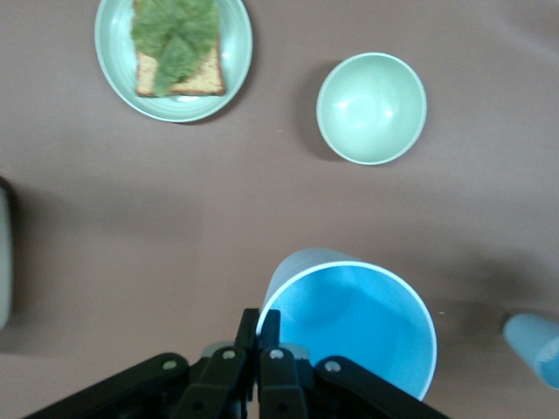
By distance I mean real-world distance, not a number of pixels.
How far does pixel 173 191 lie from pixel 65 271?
212 mm

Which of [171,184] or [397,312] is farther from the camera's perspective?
[171,184]

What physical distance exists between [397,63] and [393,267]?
28.8cm

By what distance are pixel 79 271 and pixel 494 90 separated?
660 millimetres

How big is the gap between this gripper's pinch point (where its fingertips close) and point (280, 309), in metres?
0.06

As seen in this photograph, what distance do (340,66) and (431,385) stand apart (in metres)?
0.52

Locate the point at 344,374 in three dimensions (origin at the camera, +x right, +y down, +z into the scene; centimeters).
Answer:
(1.9, 5.1, 10.5)

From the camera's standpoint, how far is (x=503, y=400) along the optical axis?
56.4 cm

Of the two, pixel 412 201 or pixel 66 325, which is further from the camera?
pixel 66 325

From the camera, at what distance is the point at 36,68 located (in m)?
0.46

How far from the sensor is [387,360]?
0.17m

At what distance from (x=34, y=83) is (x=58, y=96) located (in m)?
0.03

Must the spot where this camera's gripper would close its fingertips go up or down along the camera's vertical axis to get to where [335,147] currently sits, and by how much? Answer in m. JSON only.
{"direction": "up", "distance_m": 0.147}

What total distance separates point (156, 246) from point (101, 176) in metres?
0.13

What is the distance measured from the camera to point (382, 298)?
192 mm

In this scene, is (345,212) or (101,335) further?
(101,335)

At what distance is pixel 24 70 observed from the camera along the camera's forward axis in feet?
1.49

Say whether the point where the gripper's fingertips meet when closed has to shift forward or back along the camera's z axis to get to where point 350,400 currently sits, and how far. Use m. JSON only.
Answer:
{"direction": "back", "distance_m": 0.067}

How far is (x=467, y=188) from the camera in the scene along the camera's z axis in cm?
49.2

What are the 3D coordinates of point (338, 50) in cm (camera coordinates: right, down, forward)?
(7.6, -22.0, 45.4)

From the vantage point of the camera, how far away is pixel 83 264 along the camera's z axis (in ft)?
1.67

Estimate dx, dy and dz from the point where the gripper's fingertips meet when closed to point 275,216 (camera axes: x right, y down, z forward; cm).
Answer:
(0.1, -5.8, 33.4)

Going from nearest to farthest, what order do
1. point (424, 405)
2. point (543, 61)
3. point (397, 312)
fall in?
point (424, 405)
point (397, 312)
point (543, 61)

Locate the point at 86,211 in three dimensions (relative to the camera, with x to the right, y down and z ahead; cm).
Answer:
(-28.8, -0.2, 49.4)

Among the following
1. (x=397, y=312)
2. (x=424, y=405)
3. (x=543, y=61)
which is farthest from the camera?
(x=543, y=61)

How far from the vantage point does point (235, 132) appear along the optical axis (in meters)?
0.47

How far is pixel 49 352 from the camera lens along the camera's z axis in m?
0.54
